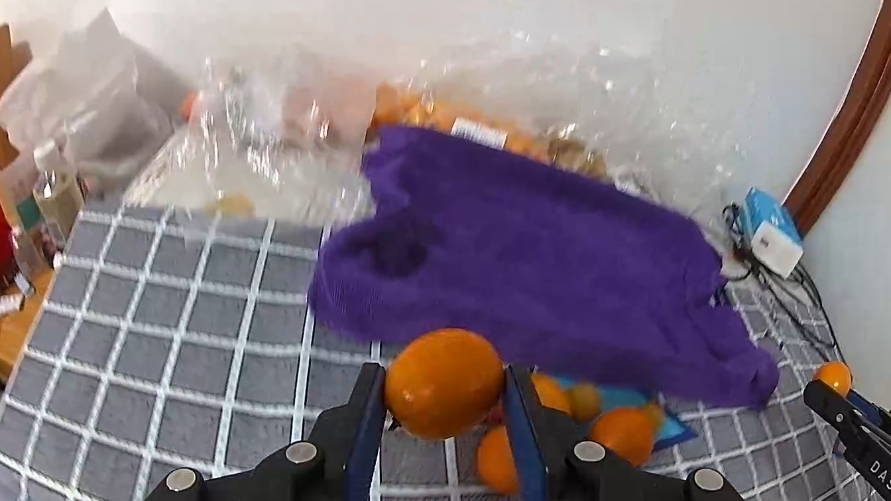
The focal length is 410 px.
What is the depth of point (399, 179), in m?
0.31
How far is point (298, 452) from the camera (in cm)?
7.5
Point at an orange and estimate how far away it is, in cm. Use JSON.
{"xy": [441, 386], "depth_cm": 10.2}
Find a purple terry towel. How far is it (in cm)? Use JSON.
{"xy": [581, 279], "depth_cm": 32.8}
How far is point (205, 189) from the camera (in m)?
0.28
